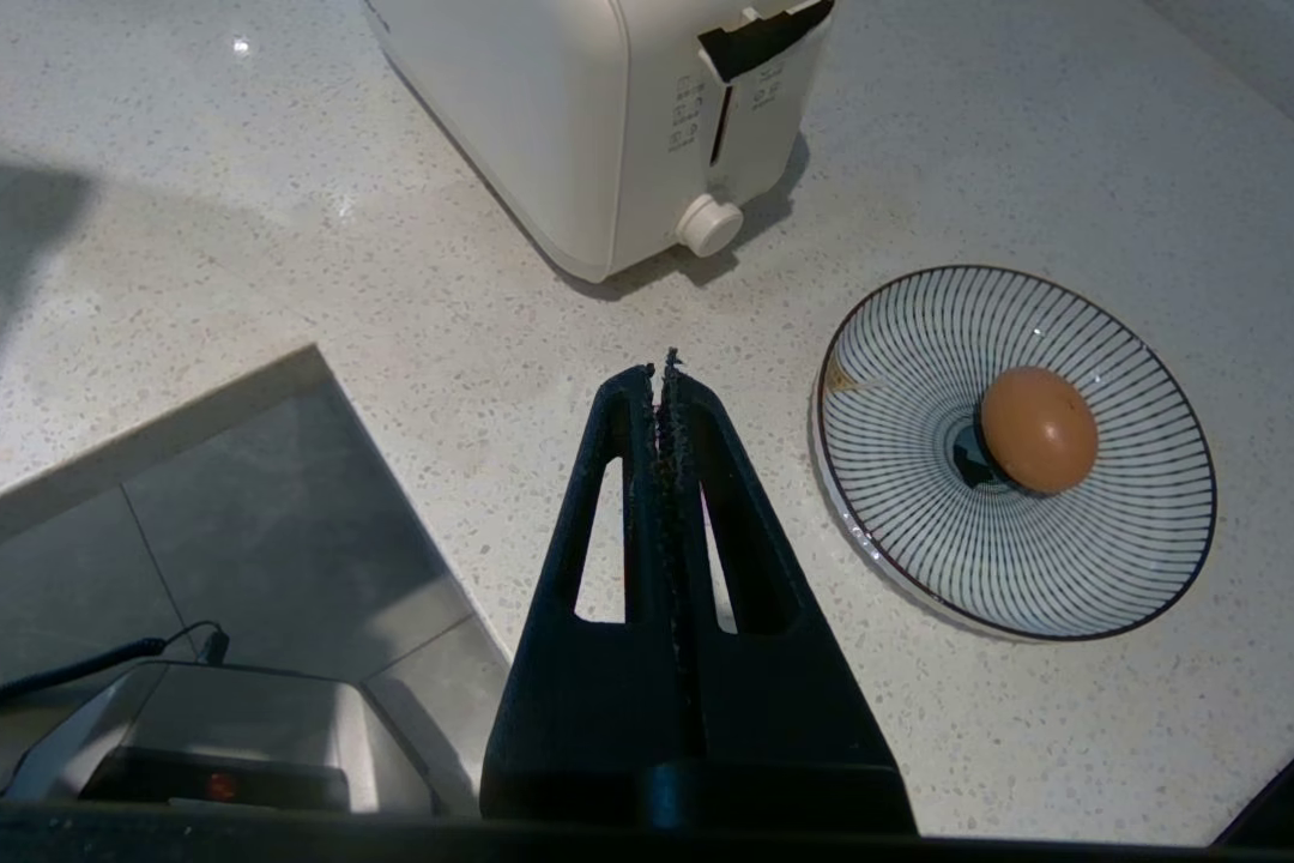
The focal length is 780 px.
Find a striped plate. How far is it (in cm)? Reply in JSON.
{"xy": [1058, 567], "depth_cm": 33.5}
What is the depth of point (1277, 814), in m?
0.304
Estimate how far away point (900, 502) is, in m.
0.342
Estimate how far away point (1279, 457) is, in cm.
37.3
